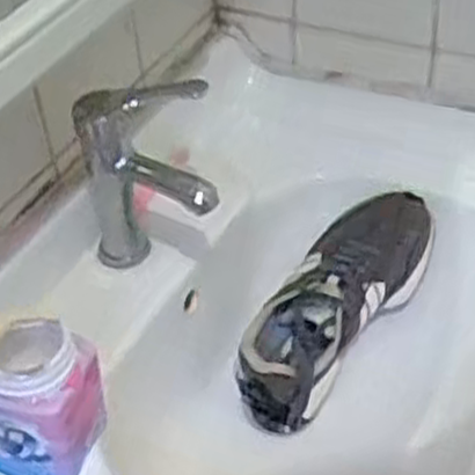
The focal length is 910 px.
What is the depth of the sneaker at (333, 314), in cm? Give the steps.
Opposite edges: (421, 197), (246, 414)
Actual size parallel to the image plane ≈ 26.8 cm
Size in pixels = √((421 − 246)² + (414 − 197)²) = 279 px
Distance = focal length × actual size / size in pixels = 910 × 26.8 / 279 = 87.4 cm
